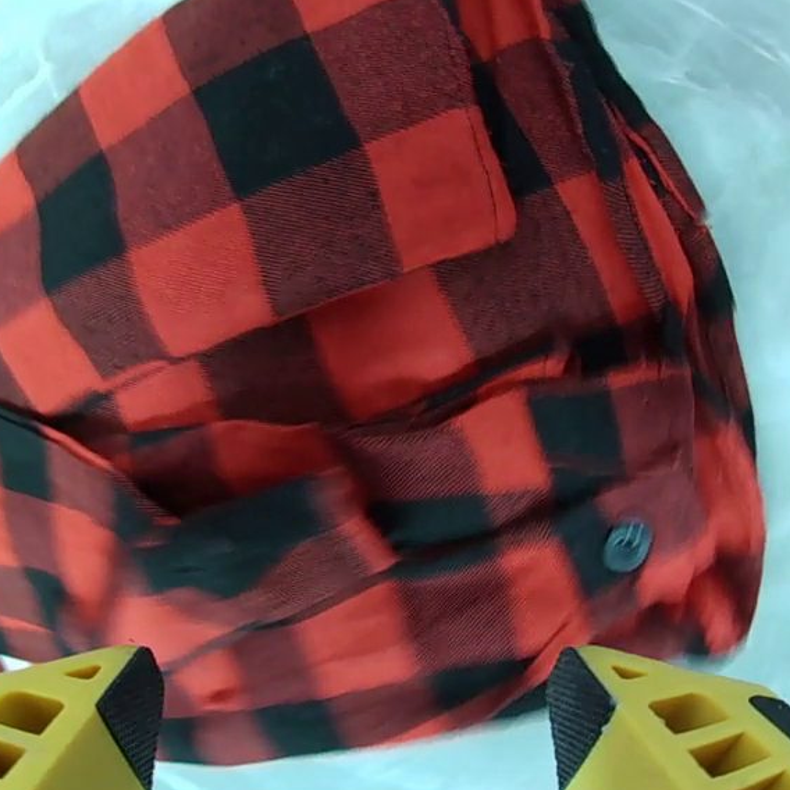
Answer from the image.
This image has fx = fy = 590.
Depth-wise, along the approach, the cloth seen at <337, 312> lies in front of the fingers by 9.5 cm.
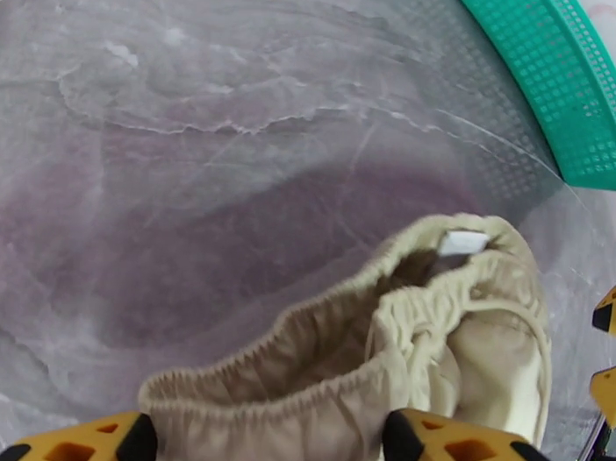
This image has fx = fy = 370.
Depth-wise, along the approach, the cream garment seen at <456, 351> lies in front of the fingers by 5.9 cm.
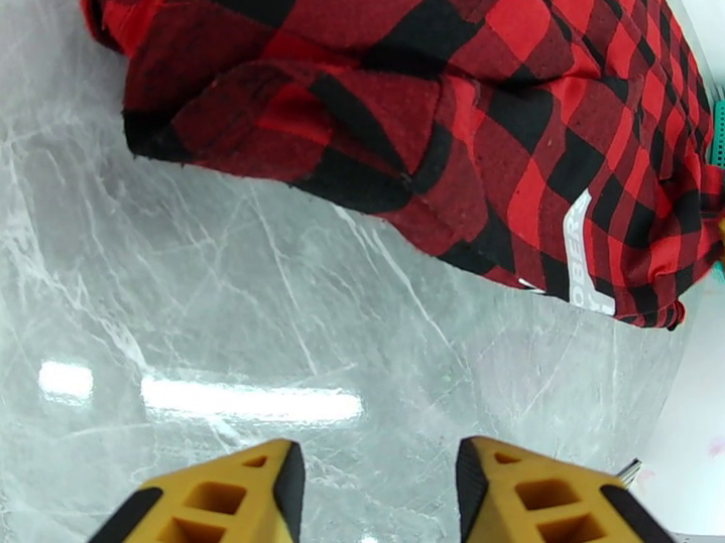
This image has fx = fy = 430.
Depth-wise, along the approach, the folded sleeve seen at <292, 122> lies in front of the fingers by 5.4 cm.
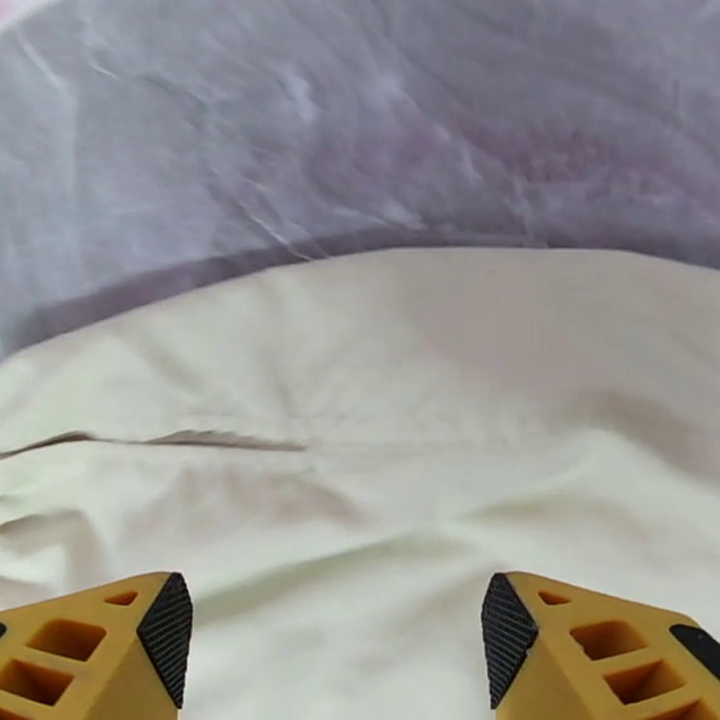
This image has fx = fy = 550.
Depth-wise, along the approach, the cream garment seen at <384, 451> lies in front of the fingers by 7.2 cm.
